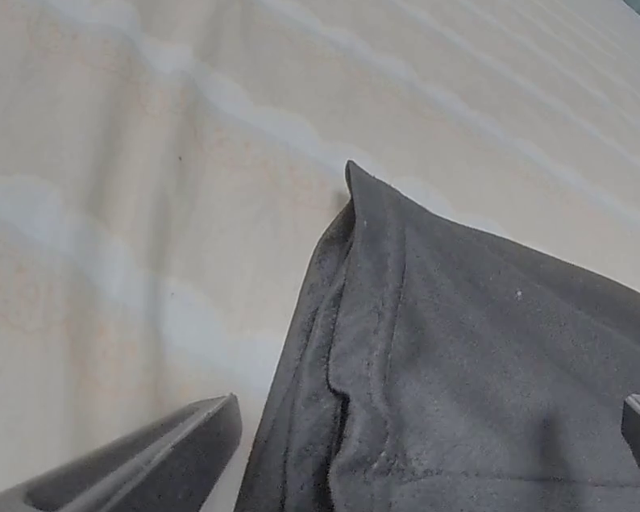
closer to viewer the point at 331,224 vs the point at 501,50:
The point at 331,224.
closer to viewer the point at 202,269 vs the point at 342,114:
The point at 202,269.
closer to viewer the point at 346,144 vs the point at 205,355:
The point at 205,355.
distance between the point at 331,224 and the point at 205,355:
5.6 cm.
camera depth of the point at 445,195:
15.9 cm.
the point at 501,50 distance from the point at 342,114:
17.4 cm.
